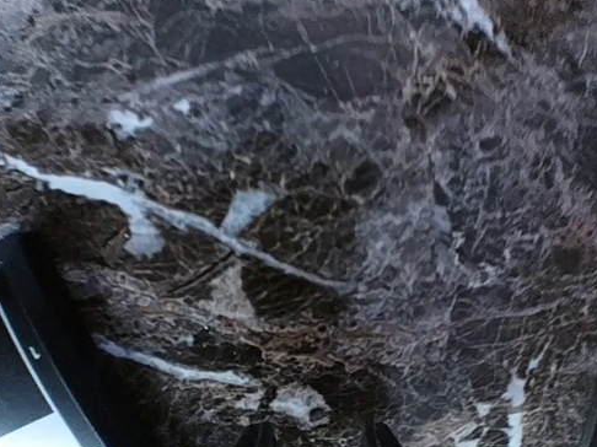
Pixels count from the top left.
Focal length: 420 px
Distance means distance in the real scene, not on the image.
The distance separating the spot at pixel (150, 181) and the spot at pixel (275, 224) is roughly 36 millimeters.
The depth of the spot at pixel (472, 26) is 112 millimeters.
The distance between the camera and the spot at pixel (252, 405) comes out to 111 millimeters.
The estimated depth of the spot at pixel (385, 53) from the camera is 111 millimeters.
